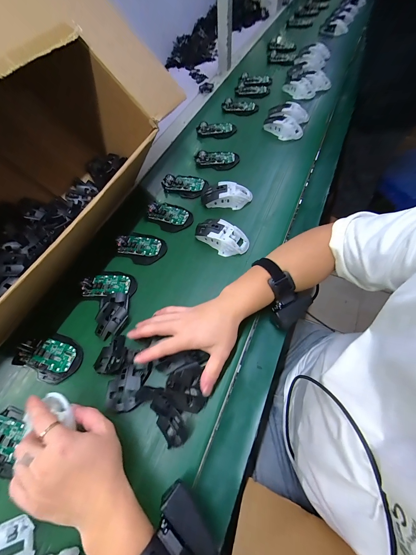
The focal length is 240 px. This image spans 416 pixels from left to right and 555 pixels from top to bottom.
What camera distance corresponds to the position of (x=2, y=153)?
473 millimetres

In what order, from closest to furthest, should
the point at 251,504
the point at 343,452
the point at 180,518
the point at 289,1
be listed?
the point at 180,518, the point at 343,452, the point at 251,504, the point at 289,1

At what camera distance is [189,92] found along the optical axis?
2.833ft

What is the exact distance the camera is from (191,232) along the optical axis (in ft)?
1.700

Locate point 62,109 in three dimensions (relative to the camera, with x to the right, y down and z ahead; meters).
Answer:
(-0.330, -0.381, 0.525)

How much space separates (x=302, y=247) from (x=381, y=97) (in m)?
0.763

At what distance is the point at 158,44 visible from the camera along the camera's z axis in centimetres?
101.4

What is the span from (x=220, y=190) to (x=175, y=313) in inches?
11.71

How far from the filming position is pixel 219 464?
319 mm

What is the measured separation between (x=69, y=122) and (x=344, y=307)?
1.126 metres

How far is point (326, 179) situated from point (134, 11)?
108.5 cm

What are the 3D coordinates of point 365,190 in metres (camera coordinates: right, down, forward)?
(0.637, -0.356, 0.980)

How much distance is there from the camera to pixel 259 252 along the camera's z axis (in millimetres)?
543

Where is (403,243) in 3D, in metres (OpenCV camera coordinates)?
(0.222, -0.039, 0.277)

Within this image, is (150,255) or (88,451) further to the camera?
(150,255)

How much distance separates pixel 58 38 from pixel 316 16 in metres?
1.199

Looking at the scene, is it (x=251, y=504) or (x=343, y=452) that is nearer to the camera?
(x=343, y=452)

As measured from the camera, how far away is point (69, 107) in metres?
0.519

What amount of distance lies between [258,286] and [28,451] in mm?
343

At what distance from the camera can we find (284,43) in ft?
3.056

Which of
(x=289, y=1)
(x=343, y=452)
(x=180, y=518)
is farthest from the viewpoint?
(x=289, y=1)

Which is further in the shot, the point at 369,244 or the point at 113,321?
the point at 113,321

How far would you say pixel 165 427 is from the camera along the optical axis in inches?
13.40
